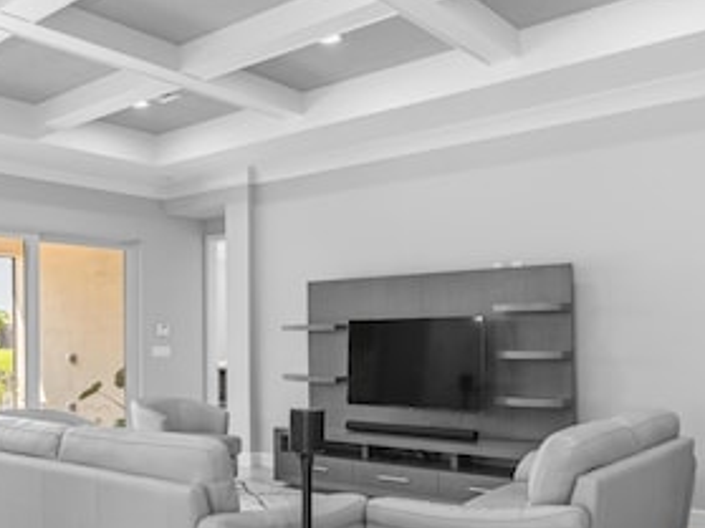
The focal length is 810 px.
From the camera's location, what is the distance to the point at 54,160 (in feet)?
22.5

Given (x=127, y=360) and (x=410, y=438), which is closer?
(x=410, y=438)

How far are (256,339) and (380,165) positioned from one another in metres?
1.99

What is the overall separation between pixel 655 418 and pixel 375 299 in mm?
2928

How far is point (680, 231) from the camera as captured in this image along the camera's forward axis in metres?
5.34

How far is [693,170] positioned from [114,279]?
5.19m

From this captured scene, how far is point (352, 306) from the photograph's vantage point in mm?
6583

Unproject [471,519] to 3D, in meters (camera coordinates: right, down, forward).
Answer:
(0.44, 0.96, 3.03)

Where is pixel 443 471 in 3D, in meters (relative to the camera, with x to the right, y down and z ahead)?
(0.63, 1.47, 5.71)

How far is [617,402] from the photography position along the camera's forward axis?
546 centimetres

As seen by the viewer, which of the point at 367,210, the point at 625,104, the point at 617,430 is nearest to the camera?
the point at 617,430

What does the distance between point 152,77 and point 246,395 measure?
10.9 ft

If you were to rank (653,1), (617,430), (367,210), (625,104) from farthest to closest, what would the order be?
(367,210) > (625,104) > (653,1) > (617,430)

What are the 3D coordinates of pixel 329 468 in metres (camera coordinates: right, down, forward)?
(-0.19, 1.60, 6.23)

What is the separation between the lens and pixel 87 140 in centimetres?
672

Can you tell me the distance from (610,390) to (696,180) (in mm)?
1431

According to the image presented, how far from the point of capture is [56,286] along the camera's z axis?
289 inches

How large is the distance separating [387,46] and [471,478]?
9.57 feet

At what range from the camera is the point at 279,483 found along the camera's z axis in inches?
259

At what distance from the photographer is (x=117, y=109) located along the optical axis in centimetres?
582

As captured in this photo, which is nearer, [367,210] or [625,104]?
[625,104]

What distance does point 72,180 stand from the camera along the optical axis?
736 cm
